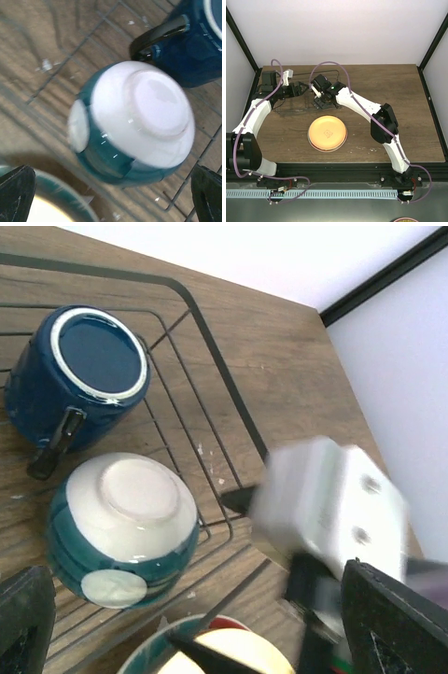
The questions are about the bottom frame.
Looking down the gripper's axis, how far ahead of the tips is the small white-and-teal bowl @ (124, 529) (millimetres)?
115
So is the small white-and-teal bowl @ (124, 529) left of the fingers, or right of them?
left
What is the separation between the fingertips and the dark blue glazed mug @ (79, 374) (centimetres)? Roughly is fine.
18
